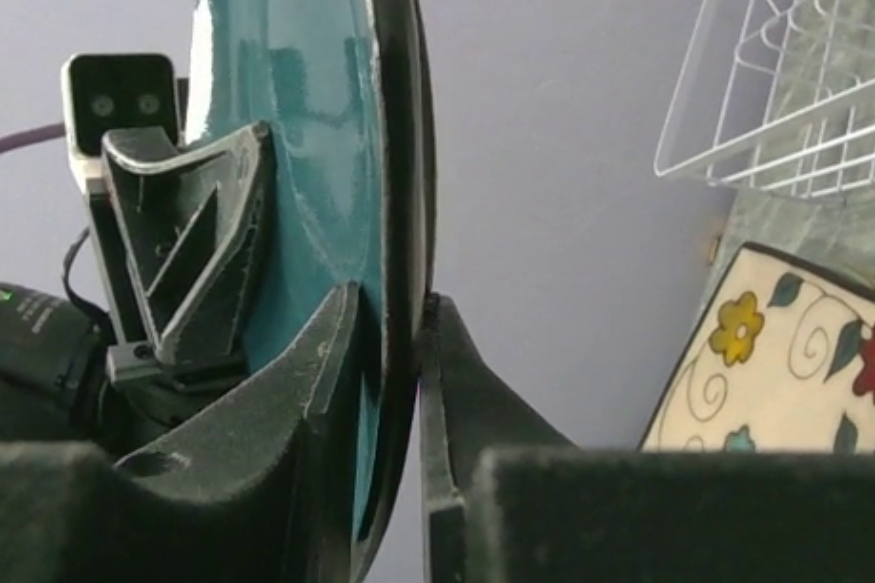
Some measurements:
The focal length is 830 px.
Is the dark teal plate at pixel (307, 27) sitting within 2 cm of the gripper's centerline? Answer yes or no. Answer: No
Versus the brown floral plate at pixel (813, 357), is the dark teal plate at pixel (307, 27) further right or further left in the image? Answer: left
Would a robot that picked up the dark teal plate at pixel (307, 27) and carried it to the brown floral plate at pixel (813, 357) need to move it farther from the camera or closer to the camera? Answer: farther
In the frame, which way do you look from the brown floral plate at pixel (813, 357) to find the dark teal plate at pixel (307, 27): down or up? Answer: up
